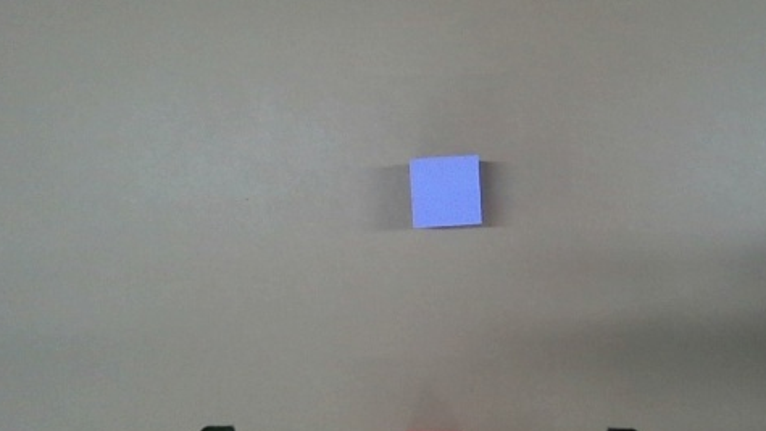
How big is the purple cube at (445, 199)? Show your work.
Actual size ≈ 6.1 cm
Opposite edges: (444, 157), (447, 226)
Size in pixels = sqrt((447 - 444)^2 + (226 - 157)^2) = 69 px
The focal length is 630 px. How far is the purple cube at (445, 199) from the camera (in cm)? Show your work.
Distance = focal length * actual size / size in pixels = 630 * 6.1 / 69 = 55.7 cm
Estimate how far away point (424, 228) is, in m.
0.610
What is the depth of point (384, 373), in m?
0.616
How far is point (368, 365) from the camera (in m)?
0.615
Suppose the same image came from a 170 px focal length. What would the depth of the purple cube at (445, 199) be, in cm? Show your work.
Distance = focal length * actual size / size in pixels = 170 * 6.1 / 69 = 15.0 cm
